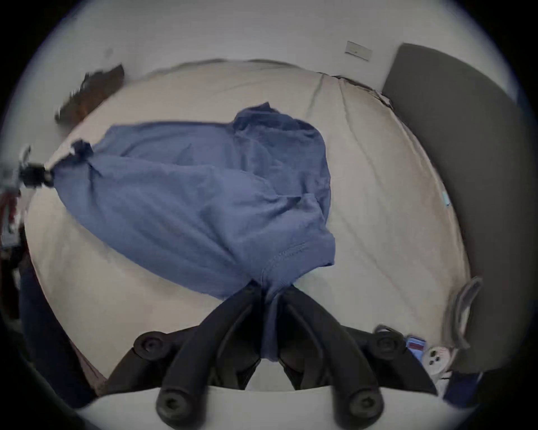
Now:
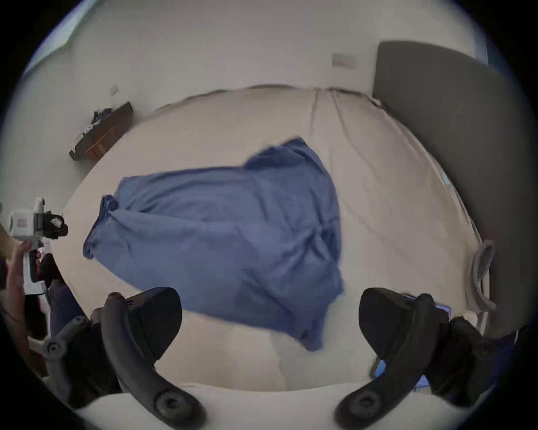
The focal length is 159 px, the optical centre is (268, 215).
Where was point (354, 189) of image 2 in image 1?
[348, 189]
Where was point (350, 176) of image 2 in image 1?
[346, 172]
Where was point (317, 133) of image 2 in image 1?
[314, 115]
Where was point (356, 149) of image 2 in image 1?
[357, 142]
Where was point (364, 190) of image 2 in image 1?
[360, 191]
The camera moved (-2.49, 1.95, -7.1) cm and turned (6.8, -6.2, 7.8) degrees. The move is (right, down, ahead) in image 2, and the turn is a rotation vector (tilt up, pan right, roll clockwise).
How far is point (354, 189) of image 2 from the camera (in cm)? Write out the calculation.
In image 1: (348, 189)
Lens distortion: too large to triangulate
Depth ≈ 32.4 cm
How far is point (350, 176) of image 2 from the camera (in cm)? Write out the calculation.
In image 1: (346, 172)
Lens distortion: too large to triangulate
Depth ≈ 34.9 cm
